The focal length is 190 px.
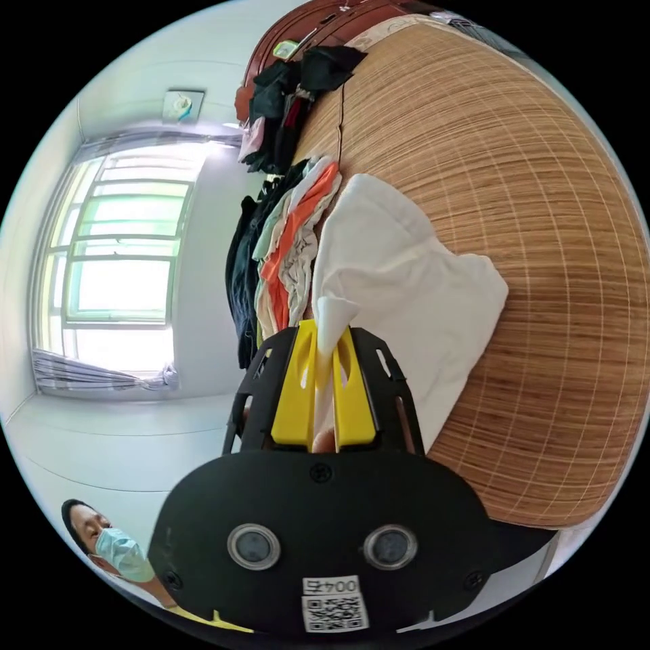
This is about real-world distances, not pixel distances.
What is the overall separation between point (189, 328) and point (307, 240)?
5.968 ft

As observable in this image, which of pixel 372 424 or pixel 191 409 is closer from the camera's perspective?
pixel 372 424

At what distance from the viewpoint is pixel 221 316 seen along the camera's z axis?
193.8cm

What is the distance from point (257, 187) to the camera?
1.866m

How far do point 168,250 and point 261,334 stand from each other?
6.208 feet

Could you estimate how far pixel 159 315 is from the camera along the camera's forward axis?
1.602m

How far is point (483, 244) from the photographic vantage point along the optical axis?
24.9cm

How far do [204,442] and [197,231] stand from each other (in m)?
2.114

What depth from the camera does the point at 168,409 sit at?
1.474 m

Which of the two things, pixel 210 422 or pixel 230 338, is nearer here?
pixel 210 422

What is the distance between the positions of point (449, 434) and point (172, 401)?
2.496 metres

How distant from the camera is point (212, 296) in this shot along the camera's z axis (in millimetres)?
1851

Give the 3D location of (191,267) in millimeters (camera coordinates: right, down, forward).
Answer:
(-1475, -679, 1691)

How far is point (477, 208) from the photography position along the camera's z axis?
245mm

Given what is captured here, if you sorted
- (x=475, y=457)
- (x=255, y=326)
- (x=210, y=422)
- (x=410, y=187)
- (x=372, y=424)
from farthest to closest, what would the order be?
(x=210, y=422) > (x=255, y=326) > (x=410, y=187) > (x=475, y=457) > (x=372, y=424)

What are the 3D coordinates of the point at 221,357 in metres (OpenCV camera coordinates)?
(-1.222, 0.317, 1.986)

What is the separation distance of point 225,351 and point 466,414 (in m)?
2.257

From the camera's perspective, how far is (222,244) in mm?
1818

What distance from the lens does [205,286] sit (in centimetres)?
179.9

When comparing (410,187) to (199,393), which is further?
(199,393)

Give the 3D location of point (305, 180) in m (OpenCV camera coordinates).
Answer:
(-0.081, -0.576, 0.593)

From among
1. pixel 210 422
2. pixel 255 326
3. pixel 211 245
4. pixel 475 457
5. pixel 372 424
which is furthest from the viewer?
pixel 211 245

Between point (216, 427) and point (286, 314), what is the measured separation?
143.0cm
